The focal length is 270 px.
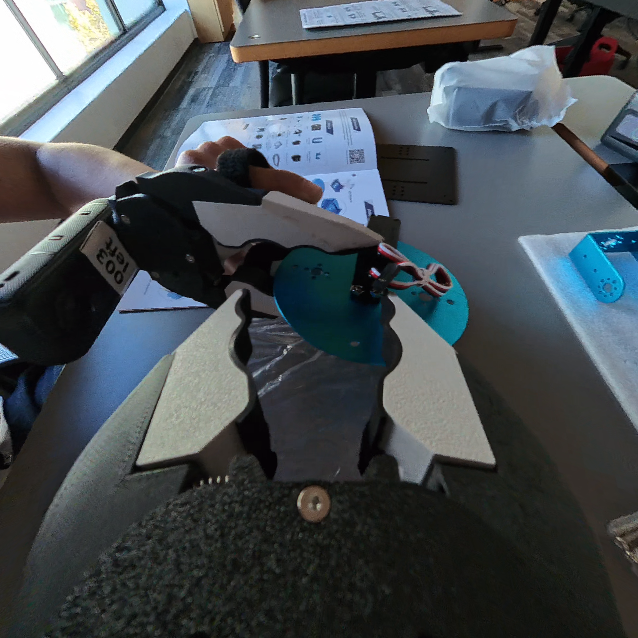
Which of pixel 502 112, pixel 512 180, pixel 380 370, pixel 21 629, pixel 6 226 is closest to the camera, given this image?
pixel 21 629

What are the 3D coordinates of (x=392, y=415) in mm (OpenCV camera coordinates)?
(19, 25, 70)

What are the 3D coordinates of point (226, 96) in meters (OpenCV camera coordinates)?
(-0.860, -2.068, 2.488)

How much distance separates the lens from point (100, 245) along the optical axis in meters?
0.154

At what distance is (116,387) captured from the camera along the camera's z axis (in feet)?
0.732

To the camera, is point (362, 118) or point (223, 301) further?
point (362, 118)

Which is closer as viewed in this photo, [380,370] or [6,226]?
[380,370]

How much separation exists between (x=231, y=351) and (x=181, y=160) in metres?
0.154

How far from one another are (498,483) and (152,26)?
176.90 inches

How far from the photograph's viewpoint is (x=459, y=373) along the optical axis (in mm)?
83

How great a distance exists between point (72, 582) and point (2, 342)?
0.410 ft

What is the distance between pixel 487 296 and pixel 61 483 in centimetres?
36.6

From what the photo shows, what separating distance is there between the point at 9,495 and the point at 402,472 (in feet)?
0.904

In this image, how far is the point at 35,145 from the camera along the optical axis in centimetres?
29.7

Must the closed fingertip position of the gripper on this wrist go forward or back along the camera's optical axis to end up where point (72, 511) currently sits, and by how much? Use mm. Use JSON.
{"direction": "back", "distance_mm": 100}

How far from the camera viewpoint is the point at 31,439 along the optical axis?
0.205 m

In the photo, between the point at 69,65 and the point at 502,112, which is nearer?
the point at 502,112

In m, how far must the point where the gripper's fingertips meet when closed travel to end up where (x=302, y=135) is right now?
0.347

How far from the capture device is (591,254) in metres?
0.235

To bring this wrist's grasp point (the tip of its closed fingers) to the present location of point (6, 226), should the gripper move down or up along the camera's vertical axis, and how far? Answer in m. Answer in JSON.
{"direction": "up", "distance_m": 0.449}

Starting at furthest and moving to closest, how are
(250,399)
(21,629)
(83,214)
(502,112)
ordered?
(502,112) → (83,214) → (250,399) → (21,629)

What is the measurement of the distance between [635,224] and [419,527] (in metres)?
0.413

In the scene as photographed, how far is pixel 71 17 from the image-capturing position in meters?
2.060

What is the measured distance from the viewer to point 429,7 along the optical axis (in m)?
0.789

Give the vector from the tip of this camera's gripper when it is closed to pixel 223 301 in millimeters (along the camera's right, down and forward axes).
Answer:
(-68, 3, 39)

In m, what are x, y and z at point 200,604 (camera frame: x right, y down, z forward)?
(-0.017, 0.041, 0.039)

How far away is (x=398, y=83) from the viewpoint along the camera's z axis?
7.716ft
